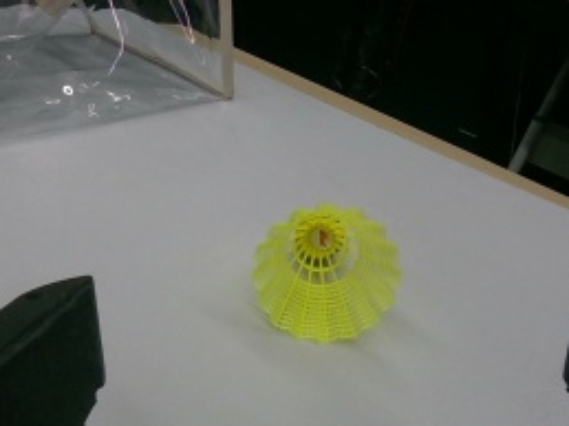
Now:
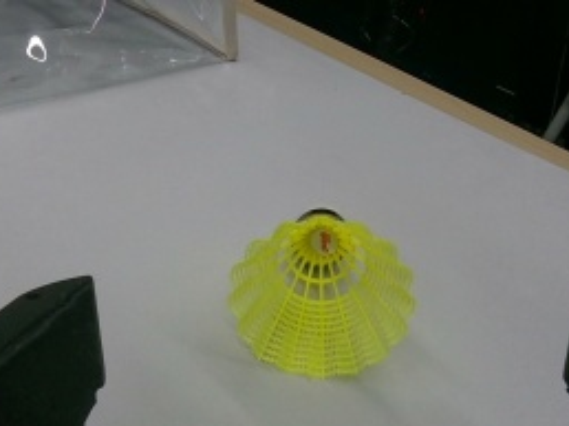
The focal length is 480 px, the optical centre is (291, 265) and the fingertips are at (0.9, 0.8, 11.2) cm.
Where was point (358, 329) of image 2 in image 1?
[354, 304]
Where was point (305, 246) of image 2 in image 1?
[306, 241]
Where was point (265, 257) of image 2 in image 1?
[279, 244]
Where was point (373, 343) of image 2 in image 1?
[368, 312]
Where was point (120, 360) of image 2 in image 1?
[154, 335]
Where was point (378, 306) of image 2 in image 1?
[370, 283]
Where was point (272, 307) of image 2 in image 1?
[283, 287]
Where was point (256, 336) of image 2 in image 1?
[273, 308]
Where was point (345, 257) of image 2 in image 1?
[340, 249]
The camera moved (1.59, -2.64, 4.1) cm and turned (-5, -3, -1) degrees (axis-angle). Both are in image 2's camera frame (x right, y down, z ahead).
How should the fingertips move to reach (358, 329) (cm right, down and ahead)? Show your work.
In image 1: (354, 304)
Lens distortion: small
Without the rotation = (354, 304) rotated by (5, 3, 1) degrees = (379, 263)
Parallax in y = 263 − 329 = -66 px
Pixels from centre = 263 − 265 = -2 px
Depth = (focal length × move down − pixels from centre × move ahead) / parallax = (480 × (-2.64) − (-2) × 4.1) / (-66) = (-1267.2 − (-8.2)) / (-66) = -1259 / (-66) = 19.1 cm
Right of the camera = (x − centre x) × depth / focal length = (358 − 291) × 19.1 / 480 = 2.7 cm
Down from the camera = (y − centre y) × depth / focal length = (329 − 265) × 19.1 / 480 = 2.5 cm
Offset = (right, down, depth) − fingertips = (2.7, 2.5, 19.1) − (0.9, 0.8, 11.2) = (1.8, 1.7, 7.9) cm
Would the fingertips close on that exact spot? no
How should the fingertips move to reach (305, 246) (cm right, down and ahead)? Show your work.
In image 1: (306, 241)
Lens distortion: small
Without the rotation = (306, 241) rotated by (5, 3, 1) degrees = (332, 199)
Parallax in y = 199 − 246 = -47 px
Pixels from centre = 199 − 265 = -66 px
Depth = (focal length × move down − pixels from centre × move ahead) / parallax = (480 × (-2.64) − (-66) × 4.1) / (-47) = (-1267.2 − (-270.6)) / (-47) = -996.6 / (-47) = 21.2 cm
Right of the camera = (x − centre x) × depth / focal length = (305 − 291) × 21.2 / 480 = 0.6 cm
Down from the camera = (y − centre y) × depth / focal length = (246 − 265) × 21.2 / 480 = -0.8 cm
Offset = (right, down, depth) − fingertips = (0.6, -0.8, 21.2) − (0.9, 0.8, 11.2) = (-0.3, -1.6, 10.0) cm
Would the fingertips close on that exact spot? no
